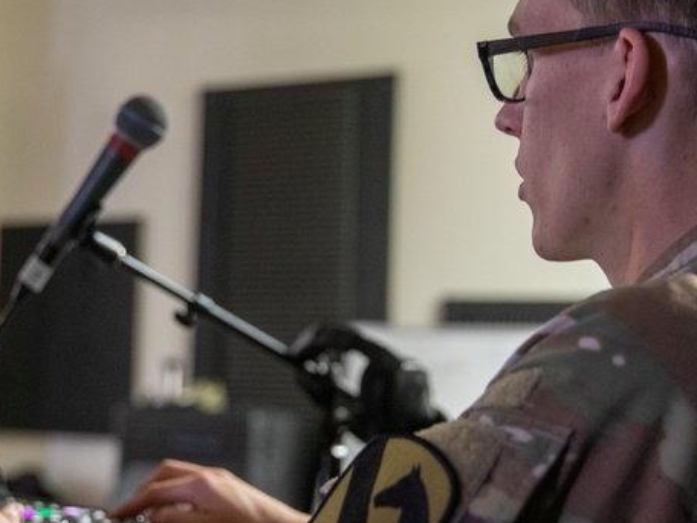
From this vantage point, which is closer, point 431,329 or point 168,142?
point 431,329

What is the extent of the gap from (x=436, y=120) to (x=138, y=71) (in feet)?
5.01

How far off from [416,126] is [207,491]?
444 centimetres

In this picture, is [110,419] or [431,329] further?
[110,419]

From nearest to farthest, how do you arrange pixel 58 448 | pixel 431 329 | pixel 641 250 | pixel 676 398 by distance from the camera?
pixel 676 398
pixel 641 250
pixel 431 329
pixel 58 448

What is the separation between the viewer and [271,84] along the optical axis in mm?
6141

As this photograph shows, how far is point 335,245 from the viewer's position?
5.90 metres

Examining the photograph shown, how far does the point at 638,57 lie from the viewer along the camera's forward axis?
103 centimetres

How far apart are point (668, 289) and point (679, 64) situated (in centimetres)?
21

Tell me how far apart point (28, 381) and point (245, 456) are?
6.34 feet

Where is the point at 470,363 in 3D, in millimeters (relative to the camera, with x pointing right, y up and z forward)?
(224, -189, 2770)

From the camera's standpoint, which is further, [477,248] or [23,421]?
[23,421]

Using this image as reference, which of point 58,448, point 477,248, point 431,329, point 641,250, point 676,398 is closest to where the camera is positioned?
point 676,398

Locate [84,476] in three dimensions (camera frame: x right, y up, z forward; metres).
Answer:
(-1.18, -0.96, 6.52)

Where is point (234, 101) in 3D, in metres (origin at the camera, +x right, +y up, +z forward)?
(-0.48, 0.67, 6.22)

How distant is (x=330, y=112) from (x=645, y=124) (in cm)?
495

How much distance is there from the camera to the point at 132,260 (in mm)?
1646

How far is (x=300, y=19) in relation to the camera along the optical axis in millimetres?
6122

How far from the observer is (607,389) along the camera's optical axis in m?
0.84

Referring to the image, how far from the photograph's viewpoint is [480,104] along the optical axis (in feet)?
18.6

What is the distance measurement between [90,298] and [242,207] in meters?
0.89

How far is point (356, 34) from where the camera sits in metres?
5.97

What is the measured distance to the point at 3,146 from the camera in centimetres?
692
